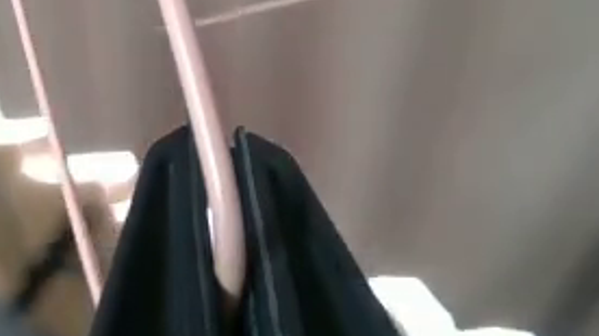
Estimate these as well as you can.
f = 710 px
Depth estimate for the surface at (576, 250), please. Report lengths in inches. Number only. 40.9
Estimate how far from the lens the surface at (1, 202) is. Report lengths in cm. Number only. 134.9
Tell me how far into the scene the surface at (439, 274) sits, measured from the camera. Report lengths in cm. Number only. 118.7
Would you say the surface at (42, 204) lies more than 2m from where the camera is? No.
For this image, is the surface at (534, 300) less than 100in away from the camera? Yes.
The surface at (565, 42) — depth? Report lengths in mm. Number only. 793
